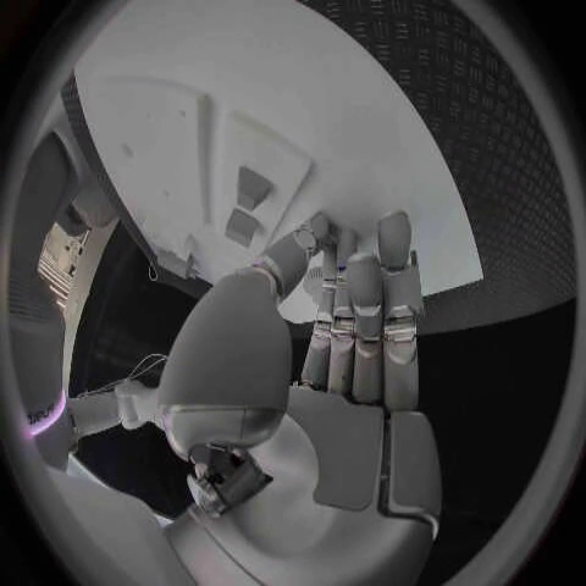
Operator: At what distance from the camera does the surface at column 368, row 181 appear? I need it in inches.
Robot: 3.2
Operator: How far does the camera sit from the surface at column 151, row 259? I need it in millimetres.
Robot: 374
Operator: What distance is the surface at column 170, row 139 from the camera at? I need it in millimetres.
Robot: 74
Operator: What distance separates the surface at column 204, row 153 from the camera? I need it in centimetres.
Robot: 8.5
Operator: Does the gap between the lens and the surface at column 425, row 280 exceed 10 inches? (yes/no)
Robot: no
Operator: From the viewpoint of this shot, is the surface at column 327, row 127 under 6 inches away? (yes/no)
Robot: yes
